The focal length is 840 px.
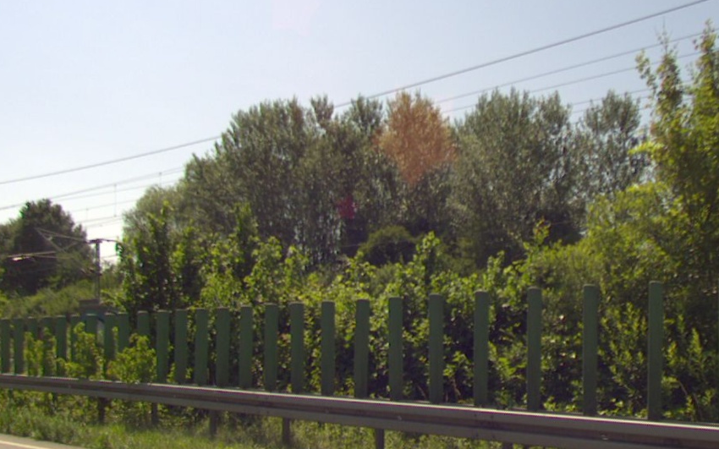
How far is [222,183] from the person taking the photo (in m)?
63.0

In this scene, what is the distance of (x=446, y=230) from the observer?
50.1m

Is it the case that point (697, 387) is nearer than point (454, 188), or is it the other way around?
point (697, 387)

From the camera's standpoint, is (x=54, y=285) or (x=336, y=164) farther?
(x=54, y=285)

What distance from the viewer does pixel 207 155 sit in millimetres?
64957

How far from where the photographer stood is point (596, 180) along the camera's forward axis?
174 ft

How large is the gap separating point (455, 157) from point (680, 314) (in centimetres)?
4781

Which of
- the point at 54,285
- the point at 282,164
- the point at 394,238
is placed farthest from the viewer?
the point at 54,285

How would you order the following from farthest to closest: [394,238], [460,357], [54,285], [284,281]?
[54,285], [394,238], [284,281], [460,357]

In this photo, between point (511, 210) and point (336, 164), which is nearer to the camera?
point (511, 210)

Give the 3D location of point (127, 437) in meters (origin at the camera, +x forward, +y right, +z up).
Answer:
(12.95, -3.61, -3.22)

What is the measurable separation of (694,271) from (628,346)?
1518 mm

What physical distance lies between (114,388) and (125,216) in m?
63.4

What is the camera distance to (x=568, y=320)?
11583 mm

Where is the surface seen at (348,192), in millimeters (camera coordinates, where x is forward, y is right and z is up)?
(57754, -682, 2041)

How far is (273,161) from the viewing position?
60.5m

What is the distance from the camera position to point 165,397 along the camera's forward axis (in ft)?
44.4

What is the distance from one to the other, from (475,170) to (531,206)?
433 cm

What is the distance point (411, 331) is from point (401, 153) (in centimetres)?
4112

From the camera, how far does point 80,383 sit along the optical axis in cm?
1563

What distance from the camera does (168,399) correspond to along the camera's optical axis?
1338 centimetres

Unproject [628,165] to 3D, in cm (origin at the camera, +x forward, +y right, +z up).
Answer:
(5212, 1654, 348)

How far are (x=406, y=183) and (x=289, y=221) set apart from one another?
12.4 meters
